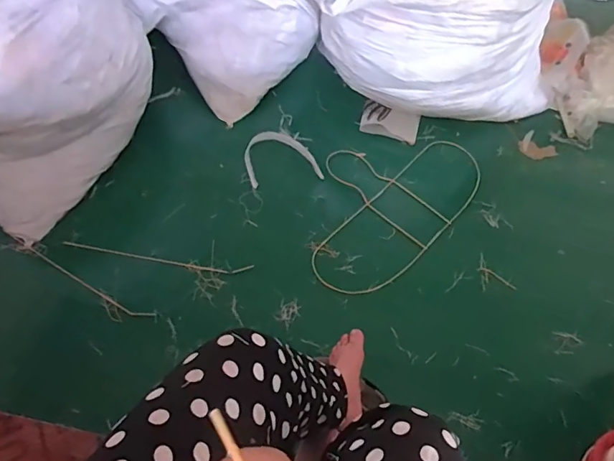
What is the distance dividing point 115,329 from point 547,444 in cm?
120.1

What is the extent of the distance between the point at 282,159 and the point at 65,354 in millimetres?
921

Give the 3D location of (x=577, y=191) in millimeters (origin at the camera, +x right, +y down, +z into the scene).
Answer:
(955, -138, 1662)

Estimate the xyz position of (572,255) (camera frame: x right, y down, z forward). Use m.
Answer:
(0.854, 0.082, 1.515)

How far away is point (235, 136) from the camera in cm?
174.2

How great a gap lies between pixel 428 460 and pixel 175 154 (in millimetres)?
1426

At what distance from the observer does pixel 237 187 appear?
160.3 cm

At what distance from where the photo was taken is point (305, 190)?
1608 millimetres

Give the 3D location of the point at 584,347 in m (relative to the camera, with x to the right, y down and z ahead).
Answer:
(0.784, 0.329, 1.329)

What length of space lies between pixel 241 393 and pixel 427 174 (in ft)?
4.23

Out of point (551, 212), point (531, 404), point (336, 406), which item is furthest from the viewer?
point (551, 212)

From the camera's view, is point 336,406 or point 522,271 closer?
point 336,406

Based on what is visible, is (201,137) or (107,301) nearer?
(107,301)

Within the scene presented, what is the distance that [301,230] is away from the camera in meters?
1.51

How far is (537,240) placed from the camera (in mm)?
1531

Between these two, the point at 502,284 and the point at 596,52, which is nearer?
the point at 502,284

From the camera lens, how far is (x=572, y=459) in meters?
1.18

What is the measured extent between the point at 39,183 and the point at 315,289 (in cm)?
93.3

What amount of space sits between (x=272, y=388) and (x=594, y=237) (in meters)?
1.45

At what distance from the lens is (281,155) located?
1.67m

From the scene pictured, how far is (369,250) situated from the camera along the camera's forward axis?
1.47 m

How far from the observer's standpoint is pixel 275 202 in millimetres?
1570

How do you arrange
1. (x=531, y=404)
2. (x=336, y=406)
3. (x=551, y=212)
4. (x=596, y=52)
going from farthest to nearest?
(x=596, y=52) > (x=551, y=212) > (x=531, y=404) > (x=336, y=406)
